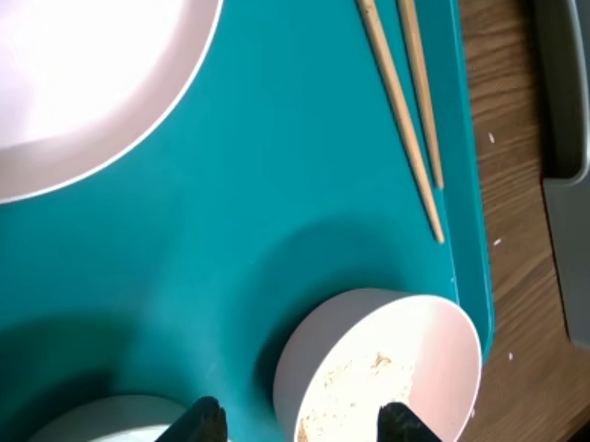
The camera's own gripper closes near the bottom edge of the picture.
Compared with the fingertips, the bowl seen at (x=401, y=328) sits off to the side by 5.6 cm to the right.
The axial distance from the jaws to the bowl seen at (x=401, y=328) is 16.0 cm.
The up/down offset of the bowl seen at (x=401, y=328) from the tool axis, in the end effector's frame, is 9.1 cm down.
